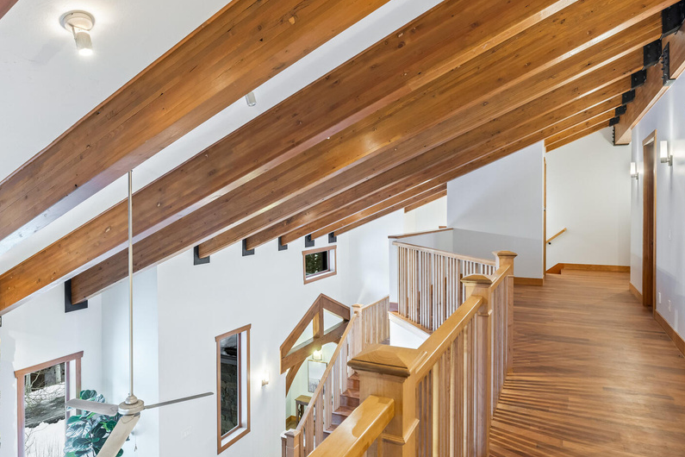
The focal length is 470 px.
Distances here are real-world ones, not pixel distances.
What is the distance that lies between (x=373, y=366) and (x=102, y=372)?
563cm

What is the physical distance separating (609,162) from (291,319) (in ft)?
23.1

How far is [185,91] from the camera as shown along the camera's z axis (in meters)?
2.32

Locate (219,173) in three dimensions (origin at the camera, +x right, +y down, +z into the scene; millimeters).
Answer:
(-924, -409, 3533)

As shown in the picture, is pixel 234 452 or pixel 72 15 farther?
pixel 234 452

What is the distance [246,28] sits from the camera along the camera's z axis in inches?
86.4

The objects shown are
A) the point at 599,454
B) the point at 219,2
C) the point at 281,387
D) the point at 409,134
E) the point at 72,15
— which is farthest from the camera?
the point at 281,387

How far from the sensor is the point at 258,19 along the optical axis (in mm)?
2168

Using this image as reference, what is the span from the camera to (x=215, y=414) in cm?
638

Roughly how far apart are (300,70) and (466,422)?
2.24 meters

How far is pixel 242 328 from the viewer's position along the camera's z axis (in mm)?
7029

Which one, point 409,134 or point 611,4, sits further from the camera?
point 409,134

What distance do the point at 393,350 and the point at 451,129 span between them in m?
3.80

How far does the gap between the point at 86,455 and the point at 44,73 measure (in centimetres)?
498

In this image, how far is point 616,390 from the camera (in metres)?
3.46

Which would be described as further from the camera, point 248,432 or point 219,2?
point 248,432

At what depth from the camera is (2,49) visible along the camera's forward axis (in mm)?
1848

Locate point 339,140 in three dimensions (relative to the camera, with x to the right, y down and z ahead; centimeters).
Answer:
(-3, -78, 423)

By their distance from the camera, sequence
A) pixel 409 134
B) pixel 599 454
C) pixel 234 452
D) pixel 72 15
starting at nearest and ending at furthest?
pixel 72 15, pixel 599 454, pixel 409 134, pixel 234 452

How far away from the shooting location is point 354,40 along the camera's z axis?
2.92 metres

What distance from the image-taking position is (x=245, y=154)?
3454 millimetres

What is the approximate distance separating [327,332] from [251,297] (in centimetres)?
335

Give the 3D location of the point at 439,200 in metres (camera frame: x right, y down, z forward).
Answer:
(2.76, -0.79, 13.44)
